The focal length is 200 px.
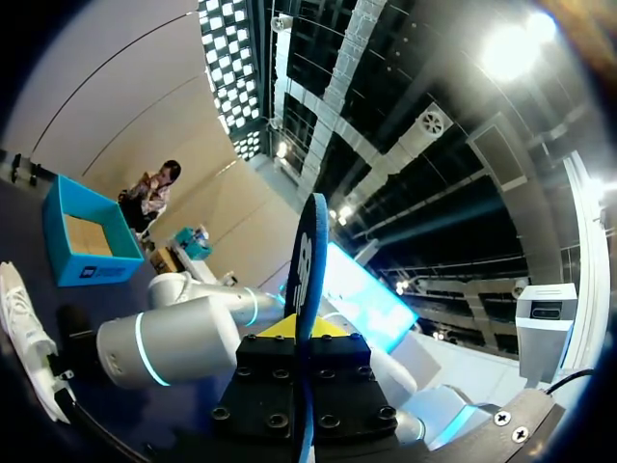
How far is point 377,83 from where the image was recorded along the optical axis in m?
3.646

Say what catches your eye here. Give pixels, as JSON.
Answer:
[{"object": "cardboard-lined shoebox", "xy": [81, 242]}, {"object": "insole", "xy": [306, 280]}]

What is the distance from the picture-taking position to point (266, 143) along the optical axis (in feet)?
27.069

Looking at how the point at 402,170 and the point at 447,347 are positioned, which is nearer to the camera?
the point at 447,347

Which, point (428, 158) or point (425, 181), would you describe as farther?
point (425, 181)

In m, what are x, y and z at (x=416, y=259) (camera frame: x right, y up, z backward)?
(3.962, -0.848, -6.543)

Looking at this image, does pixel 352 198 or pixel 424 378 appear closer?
pixel 424 378

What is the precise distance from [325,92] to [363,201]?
3.802 metres

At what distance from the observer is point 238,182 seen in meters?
2.501

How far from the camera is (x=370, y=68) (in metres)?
3.425

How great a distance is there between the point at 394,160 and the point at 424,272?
14.019 ft

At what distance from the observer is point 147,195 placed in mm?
1368

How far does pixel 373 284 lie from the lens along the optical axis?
5.006 ft

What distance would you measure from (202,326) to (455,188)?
18.349 ft

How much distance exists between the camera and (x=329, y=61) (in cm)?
380.8

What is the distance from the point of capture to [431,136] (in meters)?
3.654

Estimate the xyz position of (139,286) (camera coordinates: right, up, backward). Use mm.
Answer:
(-696, -210, -617)

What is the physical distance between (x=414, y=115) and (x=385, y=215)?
3.566 metres
